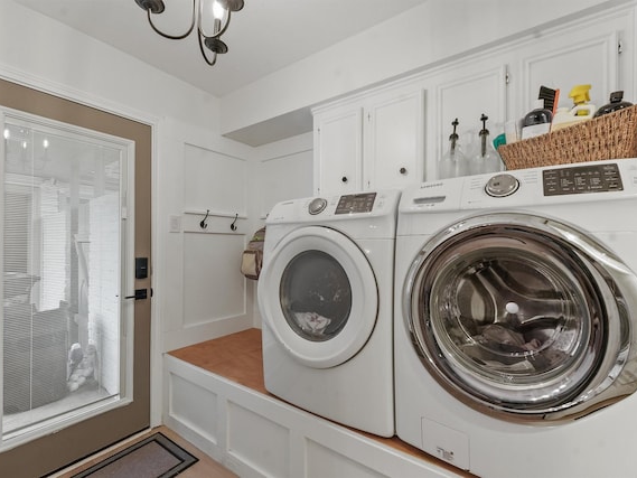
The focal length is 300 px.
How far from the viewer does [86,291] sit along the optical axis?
1827 millimetres

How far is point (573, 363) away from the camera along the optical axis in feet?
2.75

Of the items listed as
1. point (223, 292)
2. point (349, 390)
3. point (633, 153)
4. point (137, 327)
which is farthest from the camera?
point (223, 292)

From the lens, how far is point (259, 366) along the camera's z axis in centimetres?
187

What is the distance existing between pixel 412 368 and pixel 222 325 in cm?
188

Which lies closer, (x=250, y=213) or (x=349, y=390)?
(x=349, y=390)

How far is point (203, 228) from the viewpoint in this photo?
2.43 meters

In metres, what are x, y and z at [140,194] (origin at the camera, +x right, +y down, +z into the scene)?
(-1.17, -0.30, 2.05)

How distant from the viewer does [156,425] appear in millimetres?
2079

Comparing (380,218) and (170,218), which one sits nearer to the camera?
(380,218)

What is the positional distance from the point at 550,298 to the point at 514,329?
0.15 meters

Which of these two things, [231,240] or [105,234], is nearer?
[105,234]

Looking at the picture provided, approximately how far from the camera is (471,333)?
103 cm

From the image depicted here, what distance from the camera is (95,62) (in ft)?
6.11

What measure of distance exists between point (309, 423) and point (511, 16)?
200cm

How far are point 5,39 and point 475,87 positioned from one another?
233 cm

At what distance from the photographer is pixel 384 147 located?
1.76 meters

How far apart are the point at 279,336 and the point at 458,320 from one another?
765 millimetres

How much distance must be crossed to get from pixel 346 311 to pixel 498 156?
3.23 feet

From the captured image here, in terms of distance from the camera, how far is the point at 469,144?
146cm

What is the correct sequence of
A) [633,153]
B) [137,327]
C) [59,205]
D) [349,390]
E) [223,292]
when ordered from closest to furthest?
[633,153]
[349,390]
[59,205]
[137,327]
[223,292]

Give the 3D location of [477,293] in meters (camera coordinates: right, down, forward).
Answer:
(0.55, 0.19, 1.02)

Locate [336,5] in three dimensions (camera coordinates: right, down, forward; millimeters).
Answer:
(97, -1220, 1575)
